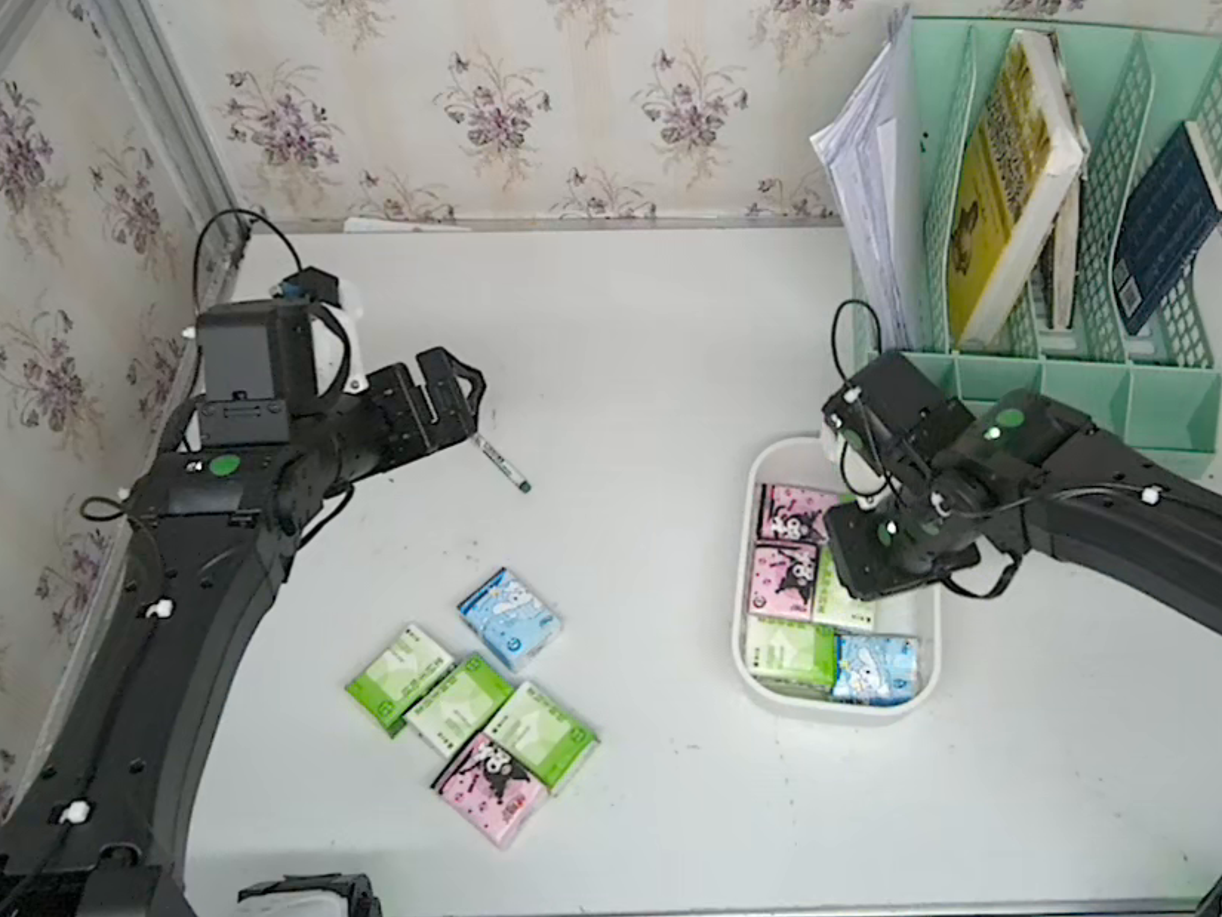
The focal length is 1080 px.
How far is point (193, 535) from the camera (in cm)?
53.4
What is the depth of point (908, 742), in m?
0.864
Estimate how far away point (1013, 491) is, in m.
0.573
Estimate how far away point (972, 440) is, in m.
0.614
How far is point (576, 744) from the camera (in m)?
0.840
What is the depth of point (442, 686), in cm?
86.6
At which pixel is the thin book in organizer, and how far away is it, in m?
(1065, 258), 1.055 m
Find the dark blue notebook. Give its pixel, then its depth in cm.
(1156, 243), 108.7 cm
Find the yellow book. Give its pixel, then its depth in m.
(993, 257), 1.010 m
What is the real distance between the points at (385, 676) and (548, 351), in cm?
44.8
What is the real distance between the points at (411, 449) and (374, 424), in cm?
3.0
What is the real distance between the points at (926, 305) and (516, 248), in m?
0.465
